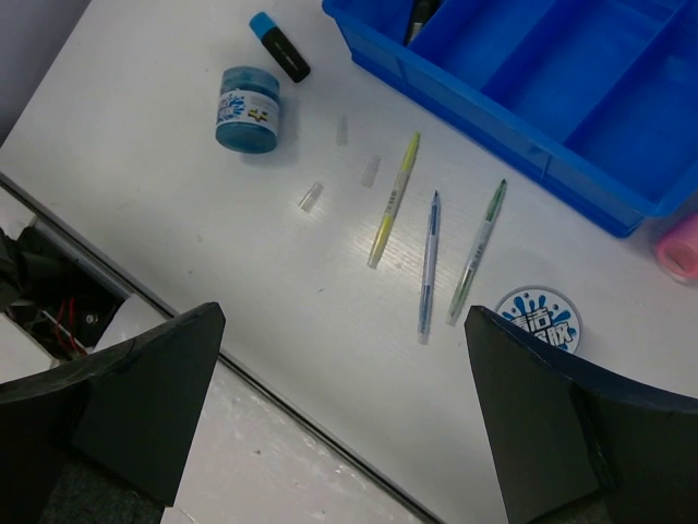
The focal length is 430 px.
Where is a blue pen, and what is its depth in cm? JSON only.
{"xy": [431, 265], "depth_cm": 40.4}
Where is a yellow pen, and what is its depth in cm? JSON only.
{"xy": [393, 199], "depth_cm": 42.5}
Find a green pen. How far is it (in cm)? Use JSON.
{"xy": [479, 249], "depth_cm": 39.4}
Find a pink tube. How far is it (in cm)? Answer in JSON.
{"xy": [678, 246], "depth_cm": 32.1}
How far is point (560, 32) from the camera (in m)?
0.405
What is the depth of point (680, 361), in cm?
33.6
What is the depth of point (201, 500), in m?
0.424
